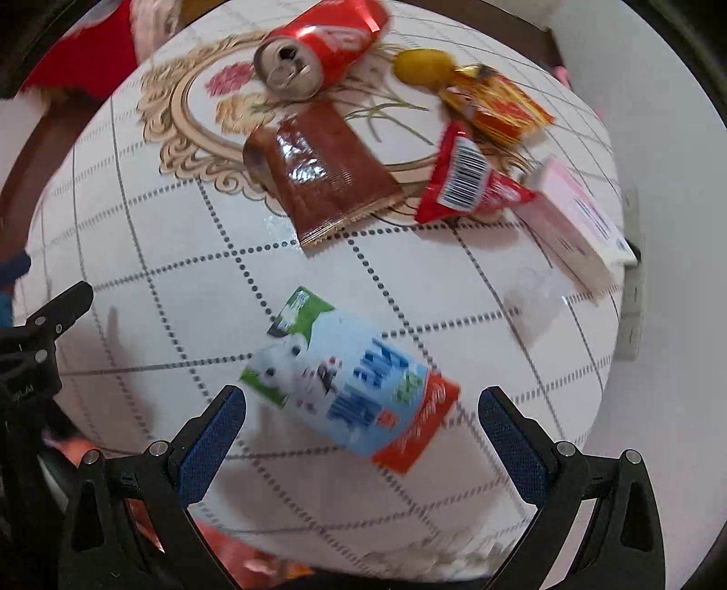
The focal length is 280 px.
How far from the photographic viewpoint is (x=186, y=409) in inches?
5.25

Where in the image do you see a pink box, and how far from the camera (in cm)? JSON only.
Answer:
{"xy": [577, 223], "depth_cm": 13.3}

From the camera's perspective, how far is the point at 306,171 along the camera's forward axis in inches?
5.71

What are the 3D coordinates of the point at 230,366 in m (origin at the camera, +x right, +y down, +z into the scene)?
(-0.070, 0.031, 0.139)

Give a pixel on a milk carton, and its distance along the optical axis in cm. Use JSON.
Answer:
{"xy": [346, 386], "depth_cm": 13.8}

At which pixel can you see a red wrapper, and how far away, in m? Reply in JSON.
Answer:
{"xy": [468, 182], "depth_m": 0.124}

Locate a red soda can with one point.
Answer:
(318, 46)

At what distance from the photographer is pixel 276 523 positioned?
0.130 meters

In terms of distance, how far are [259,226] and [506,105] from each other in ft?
0.703

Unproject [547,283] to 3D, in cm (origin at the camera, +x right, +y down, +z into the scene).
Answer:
(12.9, -1.7, 16.3)

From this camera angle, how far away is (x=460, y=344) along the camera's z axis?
152mm

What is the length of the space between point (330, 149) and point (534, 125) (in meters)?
0.171

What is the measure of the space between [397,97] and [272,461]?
0.846 feet

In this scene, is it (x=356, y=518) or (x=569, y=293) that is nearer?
(x=356, y=518)

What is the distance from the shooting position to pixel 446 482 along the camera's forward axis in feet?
0.468

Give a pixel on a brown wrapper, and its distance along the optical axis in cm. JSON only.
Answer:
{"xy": [318, 177], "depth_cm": 14.6}

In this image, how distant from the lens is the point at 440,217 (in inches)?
5.61

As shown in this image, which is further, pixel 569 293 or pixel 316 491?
pixel 569 293

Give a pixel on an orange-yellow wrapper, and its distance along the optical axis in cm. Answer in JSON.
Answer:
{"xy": [495, 105], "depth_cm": 16.0}

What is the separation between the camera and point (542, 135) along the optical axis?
0.180 meters

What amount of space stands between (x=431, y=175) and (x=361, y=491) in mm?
180

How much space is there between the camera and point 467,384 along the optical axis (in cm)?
15.0
